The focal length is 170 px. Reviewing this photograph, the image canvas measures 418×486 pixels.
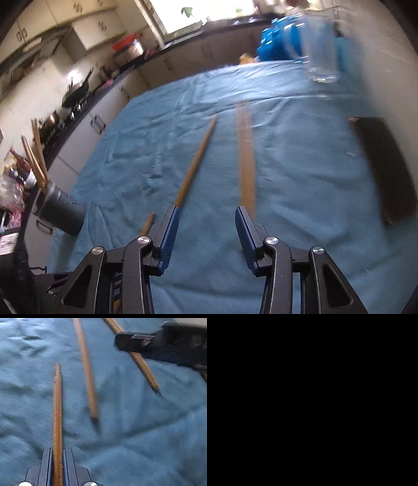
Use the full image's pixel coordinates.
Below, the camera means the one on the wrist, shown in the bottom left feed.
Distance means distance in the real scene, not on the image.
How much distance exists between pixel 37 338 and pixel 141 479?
19.1cm

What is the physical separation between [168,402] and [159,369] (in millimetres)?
59

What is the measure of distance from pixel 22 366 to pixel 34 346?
0.035m

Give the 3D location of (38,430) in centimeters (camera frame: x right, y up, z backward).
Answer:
(-5.2, -2.3, -12.8)

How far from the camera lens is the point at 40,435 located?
0.416 ft

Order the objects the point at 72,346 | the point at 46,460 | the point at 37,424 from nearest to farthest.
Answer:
the point at 46,460
the point at 37,424
the point at 72,346

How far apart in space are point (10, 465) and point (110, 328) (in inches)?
9.35

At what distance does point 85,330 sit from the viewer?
0.746ft

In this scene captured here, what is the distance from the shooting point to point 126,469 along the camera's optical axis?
139mm

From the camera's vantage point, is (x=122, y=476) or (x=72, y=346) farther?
(x=72, y=346)

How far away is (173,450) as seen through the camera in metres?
0.170

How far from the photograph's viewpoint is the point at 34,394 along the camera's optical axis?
14.5cm

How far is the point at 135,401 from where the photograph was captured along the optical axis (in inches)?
7.31

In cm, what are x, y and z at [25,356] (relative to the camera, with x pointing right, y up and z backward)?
(-8.2, 5.0, -16.4)

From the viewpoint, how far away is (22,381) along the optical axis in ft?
0.482

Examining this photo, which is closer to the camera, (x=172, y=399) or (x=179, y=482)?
(x=179, y=482)

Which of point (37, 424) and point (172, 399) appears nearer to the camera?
point (37, 424)

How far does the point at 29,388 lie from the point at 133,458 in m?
0.116

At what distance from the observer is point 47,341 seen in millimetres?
189

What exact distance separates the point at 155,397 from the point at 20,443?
159mm

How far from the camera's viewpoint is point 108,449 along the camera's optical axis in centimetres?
14.3

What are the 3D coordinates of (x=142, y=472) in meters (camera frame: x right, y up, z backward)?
(0.039, -0.062, -0.143)

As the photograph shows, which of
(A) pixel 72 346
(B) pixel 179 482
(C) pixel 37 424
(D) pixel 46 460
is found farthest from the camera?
(A) pixel 72 346
